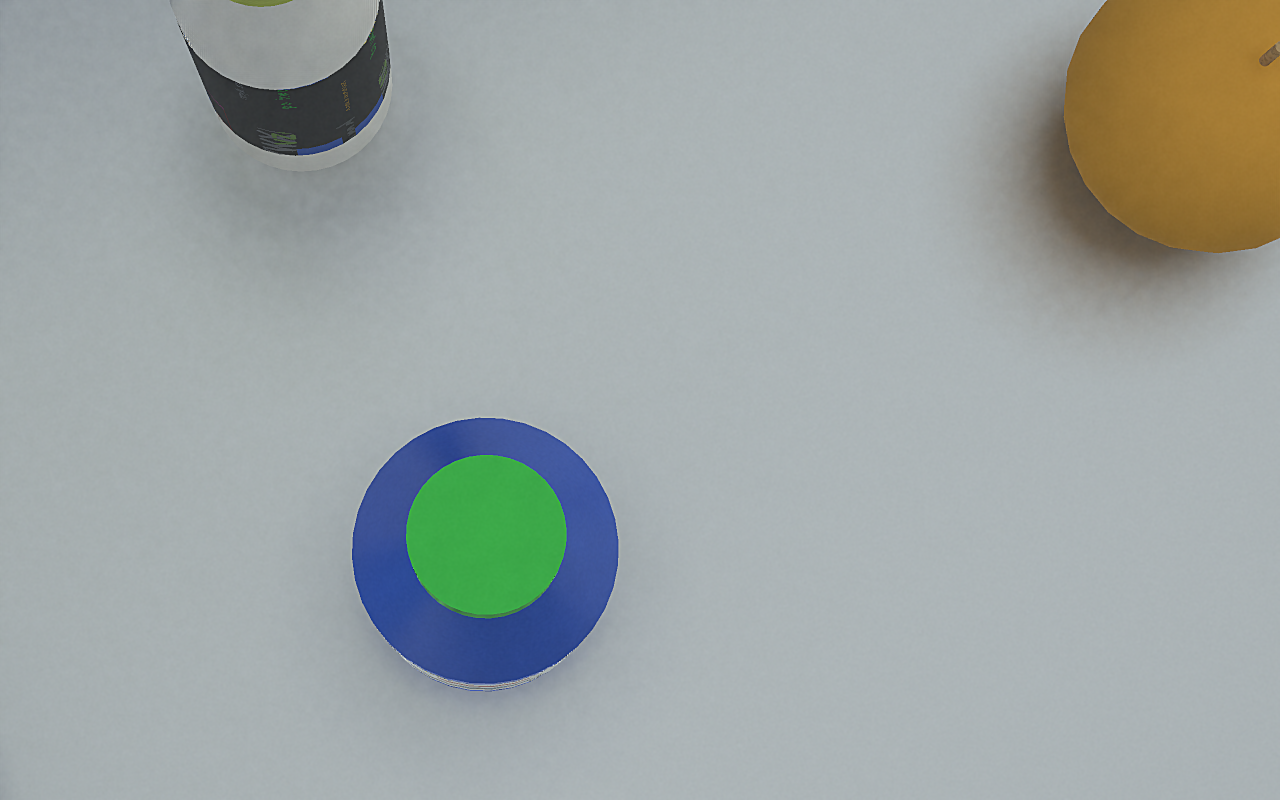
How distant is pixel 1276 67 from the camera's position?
487 millimetres

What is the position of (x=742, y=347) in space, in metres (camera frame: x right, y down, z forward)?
(0.025, -0.013, 0.535)

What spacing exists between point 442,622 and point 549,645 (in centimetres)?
2.3

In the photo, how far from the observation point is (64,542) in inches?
20.32

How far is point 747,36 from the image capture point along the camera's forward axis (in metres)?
0.547

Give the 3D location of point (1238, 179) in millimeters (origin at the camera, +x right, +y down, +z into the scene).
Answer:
(133, -49, 491)

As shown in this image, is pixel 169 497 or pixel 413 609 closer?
pixel 413 609

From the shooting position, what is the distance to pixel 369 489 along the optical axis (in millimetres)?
447

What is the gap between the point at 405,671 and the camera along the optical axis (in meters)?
0.517

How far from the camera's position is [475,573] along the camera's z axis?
16.27 inches

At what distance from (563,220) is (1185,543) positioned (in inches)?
6.67

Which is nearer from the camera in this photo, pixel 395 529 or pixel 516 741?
pixel 395 529

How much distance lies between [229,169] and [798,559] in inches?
6.51

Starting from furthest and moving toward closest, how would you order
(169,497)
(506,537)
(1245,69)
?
(169,497), (1245,69), (506,537)

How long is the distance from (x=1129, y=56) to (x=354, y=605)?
0.217 metres

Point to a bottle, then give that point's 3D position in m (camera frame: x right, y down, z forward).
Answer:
(485,553), at (-0.029, 0.029, 0.414)

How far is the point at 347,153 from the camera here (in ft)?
1.739

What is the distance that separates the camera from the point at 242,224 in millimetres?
531
